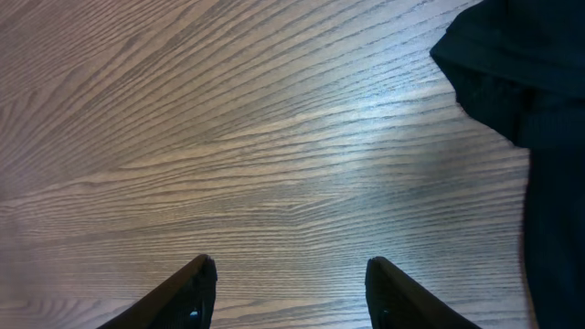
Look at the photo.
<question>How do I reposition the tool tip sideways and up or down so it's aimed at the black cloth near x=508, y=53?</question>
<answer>It needs 123 millimeters right and 59 millimeters up.</answer>
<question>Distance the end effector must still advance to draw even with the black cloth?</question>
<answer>About 106 millimeters, forward only.</answer>
